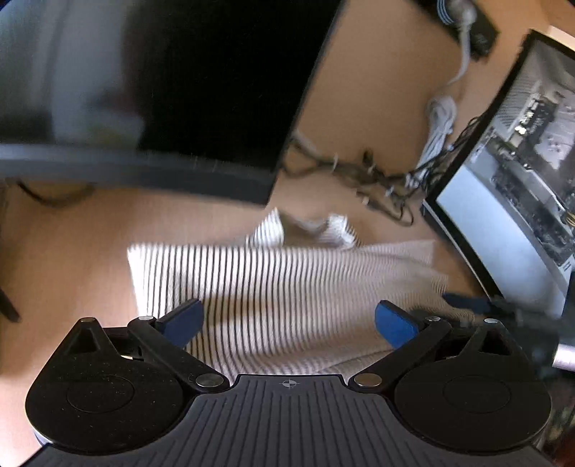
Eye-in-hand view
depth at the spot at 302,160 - 33.7 centimeters
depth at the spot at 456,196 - 36.5 centimeters
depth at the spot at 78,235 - 16.2 centimeters
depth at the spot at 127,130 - 9.0 centimeters
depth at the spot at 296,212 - 28.6 centimeters
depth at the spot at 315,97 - 30.7 centimeters
